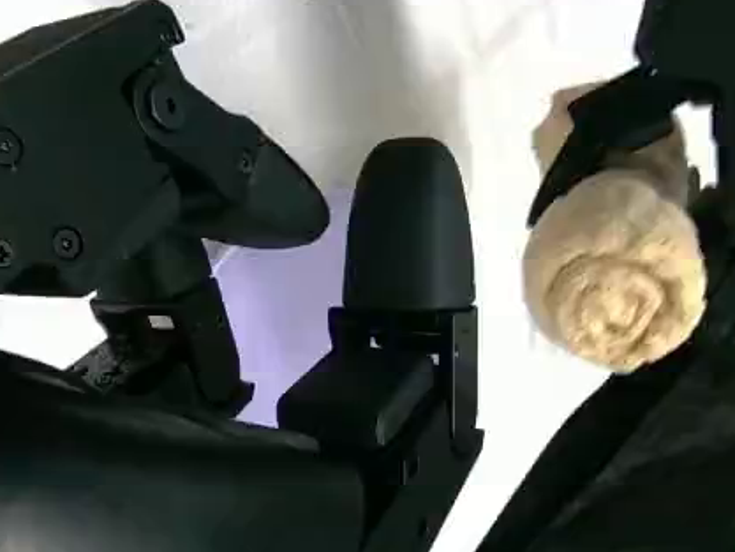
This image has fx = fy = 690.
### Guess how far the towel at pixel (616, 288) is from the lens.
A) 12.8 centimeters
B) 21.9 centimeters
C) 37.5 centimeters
B

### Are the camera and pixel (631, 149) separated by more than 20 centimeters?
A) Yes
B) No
A

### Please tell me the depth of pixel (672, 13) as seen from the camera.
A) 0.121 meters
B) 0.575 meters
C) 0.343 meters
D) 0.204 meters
D

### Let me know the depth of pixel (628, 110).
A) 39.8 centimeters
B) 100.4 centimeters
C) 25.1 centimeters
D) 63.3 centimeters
C

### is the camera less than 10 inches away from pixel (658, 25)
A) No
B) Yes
B

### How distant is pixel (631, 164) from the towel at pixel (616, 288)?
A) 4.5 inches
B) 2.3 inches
B

